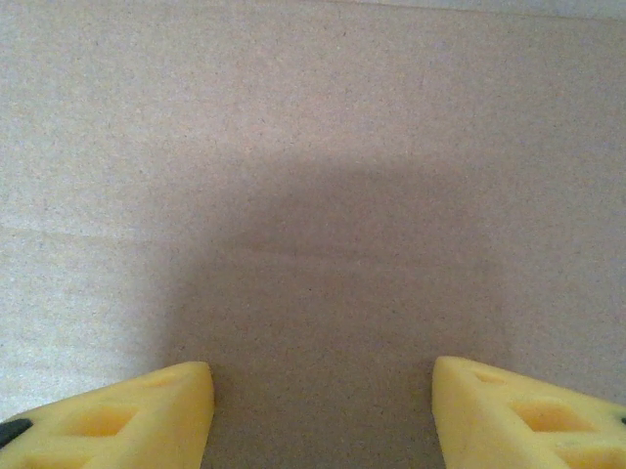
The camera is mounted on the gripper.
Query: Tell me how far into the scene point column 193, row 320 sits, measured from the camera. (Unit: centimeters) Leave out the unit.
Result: 9.6
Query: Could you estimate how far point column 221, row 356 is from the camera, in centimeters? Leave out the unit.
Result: 9.4
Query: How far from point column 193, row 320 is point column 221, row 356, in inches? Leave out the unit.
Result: 0.4
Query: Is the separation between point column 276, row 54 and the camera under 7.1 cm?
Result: Nope.
